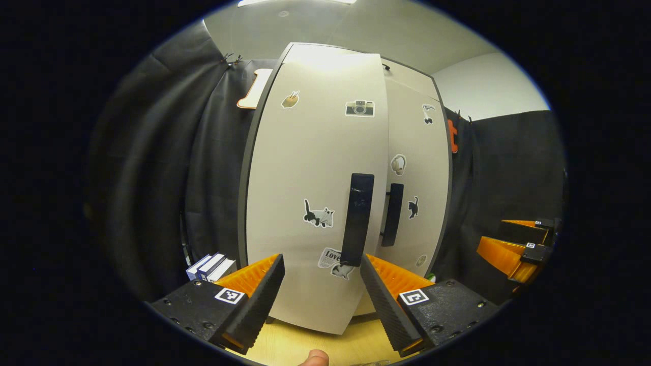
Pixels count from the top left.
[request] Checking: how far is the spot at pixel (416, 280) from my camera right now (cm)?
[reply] 8.3 cm
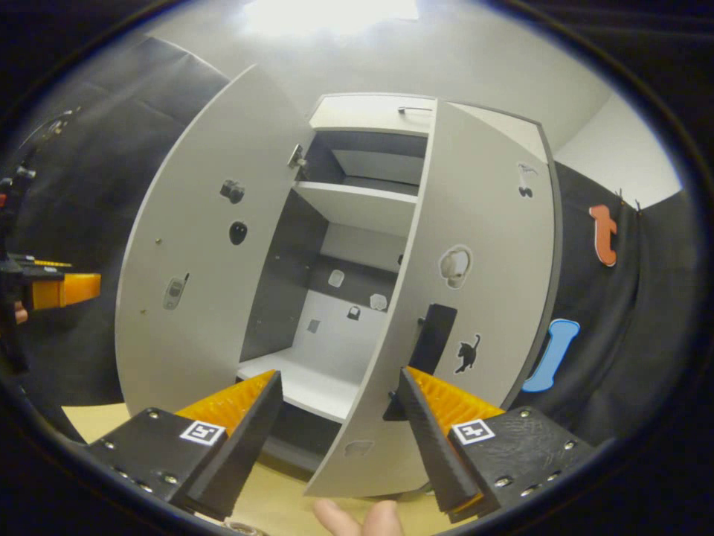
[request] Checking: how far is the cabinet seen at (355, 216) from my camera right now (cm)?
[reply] 57.3 cm
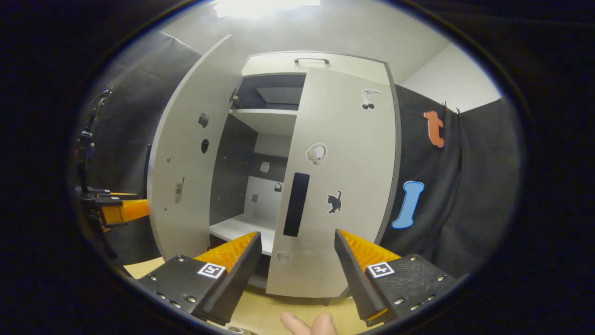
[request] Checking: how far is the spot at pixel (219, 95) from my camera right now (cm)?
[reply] 32.1 cm
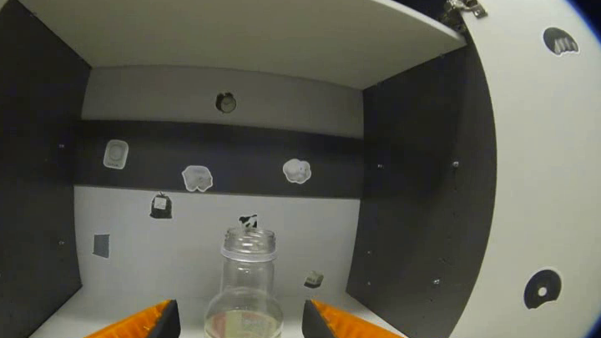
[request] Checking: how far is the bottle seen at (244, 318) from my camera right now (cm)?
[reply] 14.1 cm
